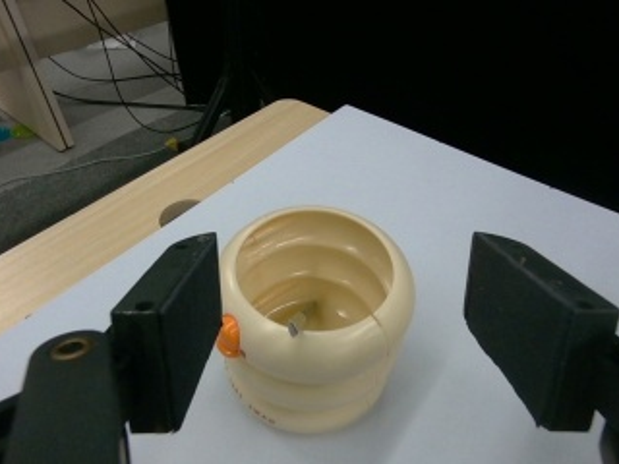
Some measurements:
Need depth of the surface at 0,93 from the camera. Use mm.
1624 mm
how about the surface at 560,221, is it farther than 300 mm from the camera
yes
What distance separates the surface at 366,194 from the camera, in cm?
40.0 cm
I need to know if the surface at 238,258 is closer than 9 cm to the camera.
no
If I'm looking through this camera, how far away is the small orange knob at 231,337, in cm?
18.8 cm
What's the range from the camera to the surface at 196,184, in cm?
43.5 cm
